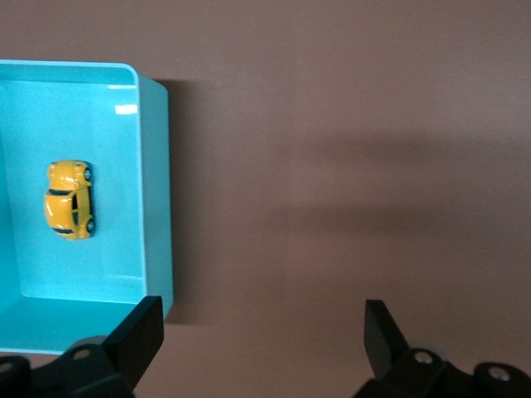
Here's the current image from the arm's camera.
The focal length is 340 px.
Would a move to the left bring the gripper in line with the cyan bin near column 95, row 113?
Answer:
Yes
How should the TCP move vertically in its camera image, up or down, to point straight at the cyan bin? Answer in a sentence.
Answer:
From the wrist cam's viewpoint, getting the tool on the cyan bin means going up.
How should I move — left/right, up/down — so the gripper aims at the yellow car? Answer in a sentence.
Answer:
Lining up the fingers on the yellow car means moving them 26.1 cm left and 1.6 cm up.
From the tips of the fingers, how far forward along the approach axis is the yellow car? Answer in a sentence.
Answer:
Measured along the approach axis, the fingertips are short of the yellow car by 26.1 cm.
